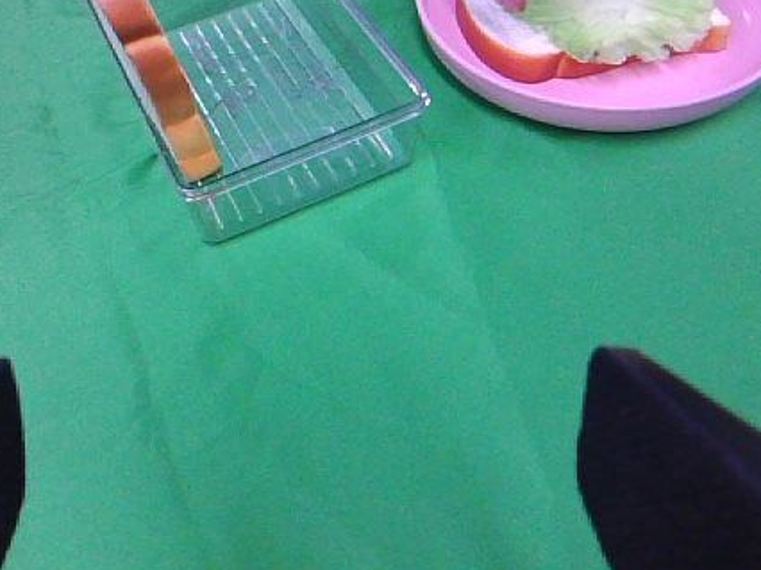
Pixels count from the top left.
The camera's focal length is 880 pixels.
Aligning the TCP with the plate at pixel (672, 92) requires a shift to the right.
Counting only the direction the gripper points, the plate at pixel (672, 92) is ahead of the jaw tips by 36.5 centimeters.
